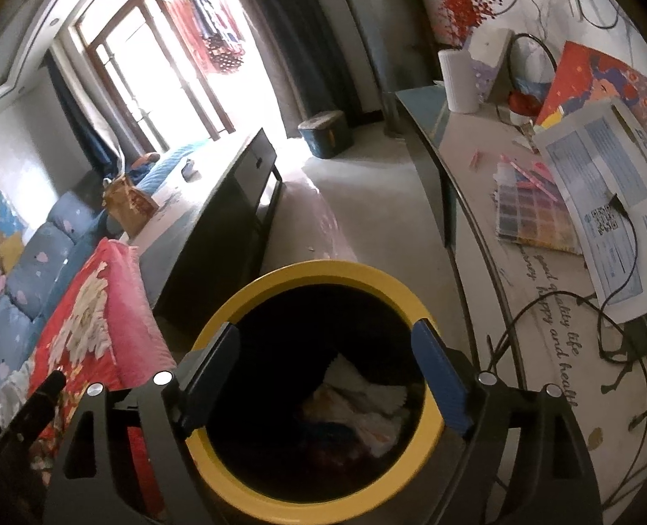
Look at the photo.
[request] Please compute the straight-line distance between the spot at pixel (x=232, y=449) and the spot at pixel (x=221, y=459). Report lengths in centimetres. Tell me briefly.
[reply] 3.8 cm
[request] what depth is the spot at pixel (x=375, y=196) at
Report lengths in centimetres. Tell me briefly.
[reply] 118.5 cm or so.
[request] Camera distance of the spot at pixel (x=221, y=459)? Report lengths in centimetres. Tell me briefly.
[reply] Looks like 18.8 cm.
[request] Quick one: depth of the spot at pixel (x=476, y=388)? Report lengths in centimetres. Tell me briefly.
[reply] Estimated at 6.6 cm.
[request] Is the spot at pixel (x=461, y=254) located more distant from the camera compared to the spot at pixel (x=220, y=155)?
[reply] nope
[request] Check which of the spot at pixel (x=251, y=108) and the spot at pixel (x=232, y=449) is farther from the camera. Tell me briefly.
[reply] My answer is the spot at pixel (x=251, y=108).
